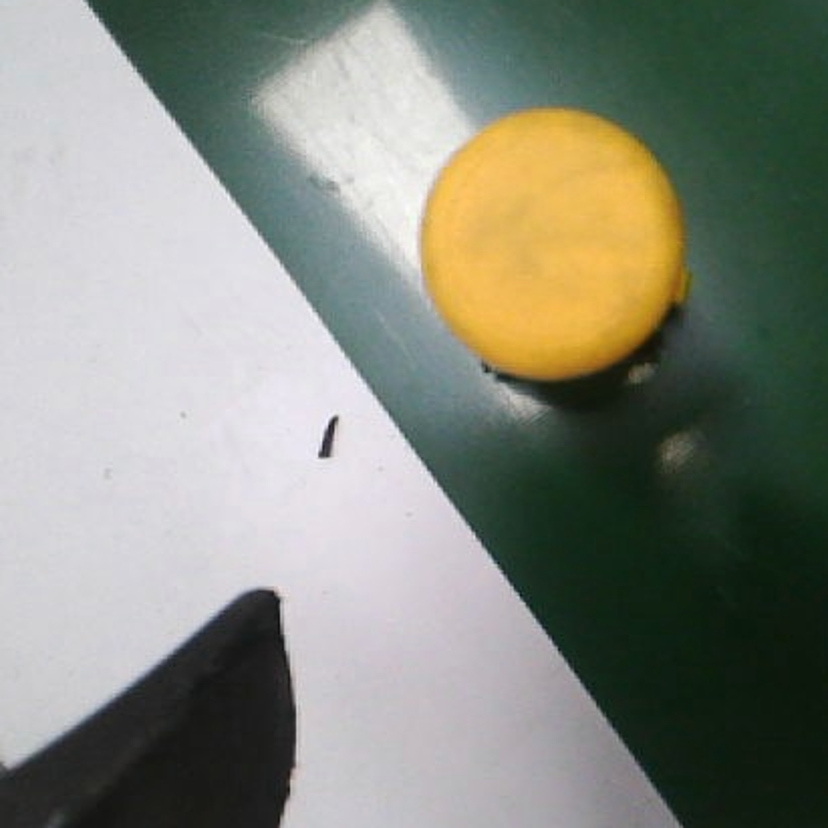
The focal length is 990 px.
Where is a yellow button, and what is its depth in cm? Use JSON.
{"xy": [553, 232], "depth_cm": 13.4}
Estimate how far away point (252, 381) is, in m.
0.29
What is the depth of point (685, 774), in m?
0.21
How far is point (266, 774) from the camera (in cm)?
10.5
